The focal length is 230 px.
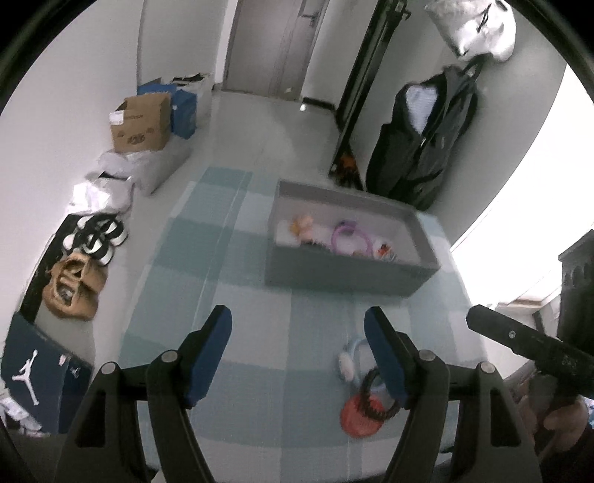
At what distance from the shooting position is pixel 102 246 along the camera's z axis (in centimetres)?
53.5

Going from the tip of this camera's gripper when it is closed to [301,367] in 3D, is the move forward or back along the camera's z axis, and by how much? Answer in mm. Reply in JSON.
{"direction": "forward", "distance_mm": 51}

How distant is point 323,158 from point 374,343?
1366 mm

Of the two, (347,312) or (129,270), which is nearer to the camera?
(347,312)

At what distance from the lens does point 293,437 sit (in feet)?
0.458

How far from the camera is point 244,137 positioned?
1.262 m

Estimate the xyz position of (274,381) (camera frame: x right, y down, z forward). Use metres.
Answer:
(-0.018, 0.105, 0.168)

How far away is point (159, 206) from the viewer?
30.71 inches

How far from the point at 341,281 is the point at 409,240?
0.123 meters

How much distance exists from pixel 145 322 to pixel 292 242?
18.0 centimetres

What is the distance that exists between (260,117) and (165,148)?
95.8 centimetres

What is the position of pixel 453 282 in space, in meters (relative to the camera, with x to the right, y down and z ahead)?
(0.244, 0.045, 0.293)

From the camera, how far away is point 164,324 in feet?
0.560

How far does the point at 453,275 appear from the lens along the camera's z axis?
303 mm

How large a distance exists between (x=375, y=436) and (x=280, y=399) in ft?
0.317

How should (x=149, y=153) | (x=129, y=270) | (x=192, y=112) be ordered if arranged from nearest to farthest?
(x=129, y=270)
(x=149, y=153)
(x=192, y=112)

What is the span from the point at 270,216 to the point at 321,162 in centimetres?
112.2

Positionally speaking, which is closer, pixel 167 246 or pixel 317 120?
pixel 167 246

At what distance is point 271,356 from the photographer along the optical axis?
181 mm

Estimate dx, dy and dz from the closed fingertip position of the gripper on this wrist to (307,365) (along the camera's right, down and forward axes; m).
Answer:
(0.010, 0.063, 0.053)

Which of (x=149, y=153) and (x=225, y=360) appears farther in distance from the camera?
(x=149, y=153)

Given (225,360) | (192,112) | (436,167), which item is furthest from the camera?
(192,112)

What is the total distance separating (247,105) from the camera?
167.0cm

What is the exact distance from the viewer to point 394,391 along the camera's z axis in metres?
0.067

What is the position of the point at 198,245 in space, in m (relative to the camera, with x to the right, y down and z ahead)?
(-0.106, -0.009, 0.232)

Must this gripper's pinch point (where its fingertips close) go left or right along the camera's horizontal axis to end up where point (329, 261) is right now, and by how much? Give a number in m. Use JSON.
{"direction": "right", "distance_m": 0.029}

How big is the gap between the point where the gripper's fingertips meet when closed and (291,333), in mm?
79
